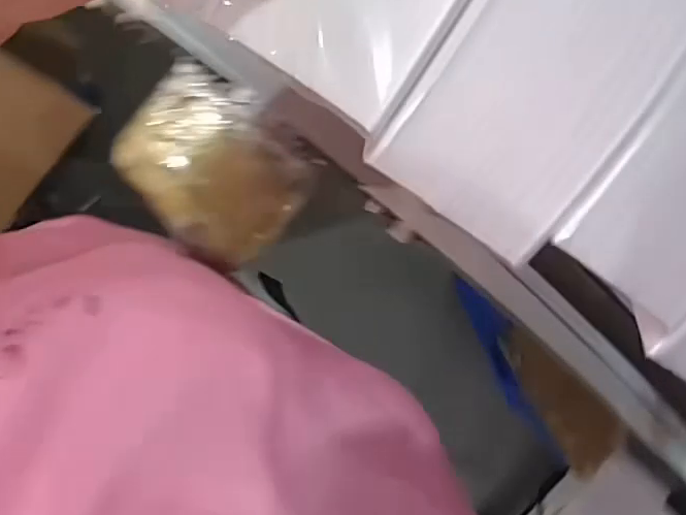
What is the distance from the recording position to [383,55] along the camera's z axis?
173 mm

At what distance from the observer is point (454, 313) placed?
49.31 inches

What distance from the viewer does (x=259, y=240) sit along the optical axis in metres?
0.471

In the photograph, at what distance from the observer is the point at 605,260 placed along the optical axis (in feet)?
0.681

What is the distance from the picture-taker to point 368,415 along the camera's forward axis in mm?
278

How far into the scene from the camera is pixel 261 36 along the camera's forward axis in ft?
0.585
